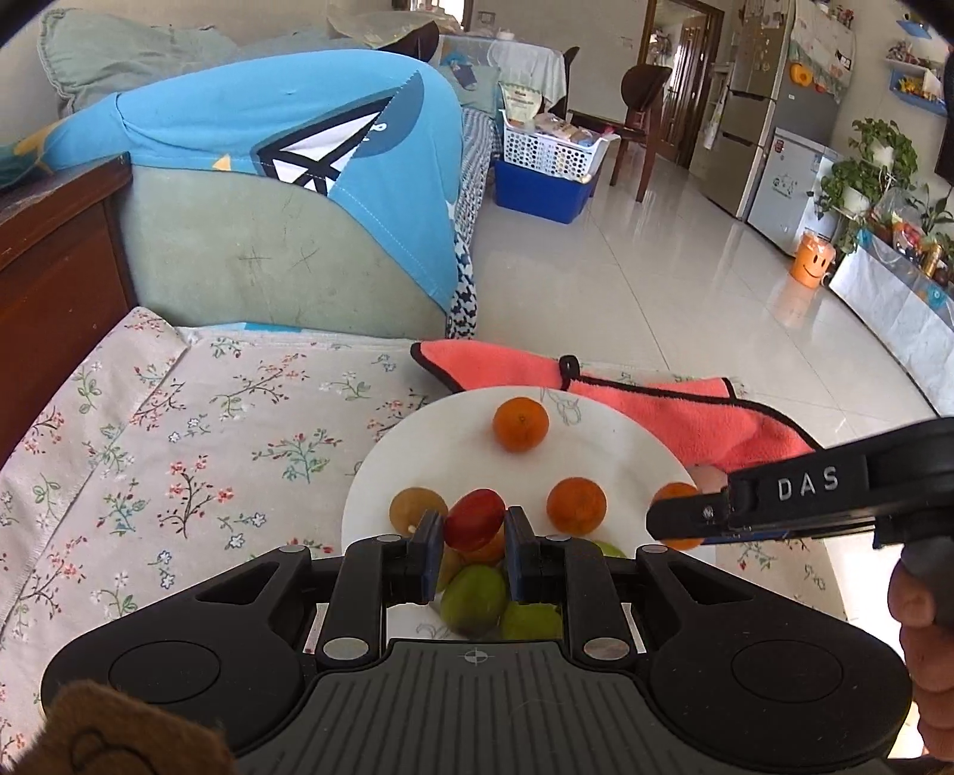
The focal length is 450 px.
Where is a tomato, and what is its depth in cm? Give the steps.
Location: (475, 517)
Edge pixels: (449, 545), (499, 496)
Span in pixels = √((499 − 449)² + (545 − 496)²) = 70 px
Actual span ≈ 2.5 cm
Depth = focal length × actual span ÷ span in pixels = 450 × 2.5 ÷ 70 = 16.1 cm
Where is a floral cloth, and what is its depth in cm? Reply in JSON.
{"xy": [186, 453], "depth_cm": 25.0}
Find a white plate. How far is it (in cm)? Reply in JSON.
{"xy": [445, 448], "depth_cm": 26.6}
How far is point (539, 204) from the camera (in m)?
1.589
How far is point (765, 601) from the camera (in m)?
0.064
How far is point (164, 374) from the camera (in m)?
0.300
